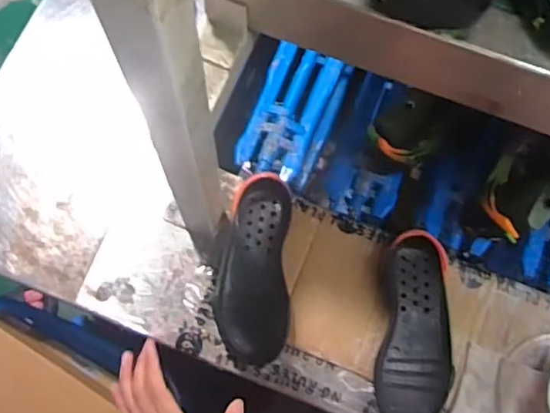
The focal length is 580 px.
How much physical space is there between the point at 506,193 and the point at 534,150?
74 mm

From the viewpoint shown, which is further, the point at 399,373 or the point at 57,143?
the point at 57,143

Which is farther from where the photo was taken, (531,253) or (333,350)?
(531,253)

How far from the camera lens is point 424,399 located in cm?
68.2

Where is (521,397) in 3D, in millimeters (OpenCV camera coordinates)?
(288, 224, 688)

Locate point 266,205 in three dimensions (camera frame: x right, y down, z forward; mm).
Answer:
(-10, -1, 743)

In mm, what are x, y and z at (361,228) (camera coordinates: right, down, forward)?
(112, 29, 759)

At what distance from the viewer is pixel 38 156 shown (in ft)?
2.583

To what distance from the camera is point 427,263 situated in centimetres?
73.0

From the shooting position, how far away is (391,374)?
692 millimetres

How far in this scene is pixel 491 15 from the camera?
419mm

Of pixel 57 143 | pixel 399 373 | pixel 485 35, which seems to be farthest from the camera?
pixel 57 143

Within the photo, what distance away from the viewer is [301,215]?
2.502 feet

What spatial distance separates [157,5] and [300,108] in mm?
586

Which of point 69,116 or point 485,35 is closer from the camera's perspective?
point 485,35

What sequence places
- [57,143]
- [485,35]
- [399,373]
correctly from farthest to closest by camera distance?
[57,143] > [399,373] > [485,35]

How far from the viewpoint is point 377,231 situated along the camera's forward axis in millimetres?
759

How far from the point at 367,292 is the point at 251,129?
29.1cm

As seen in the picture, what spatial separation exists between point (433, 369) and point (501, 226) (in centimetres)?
19.1

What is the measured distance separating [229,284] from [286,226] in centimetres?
10.3

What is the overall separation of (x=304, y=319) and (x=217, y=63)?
36.2 cm

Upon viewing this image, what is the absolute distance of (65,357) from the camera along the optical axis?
2.901 feet

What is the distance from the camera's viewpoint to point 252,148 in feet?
2.752
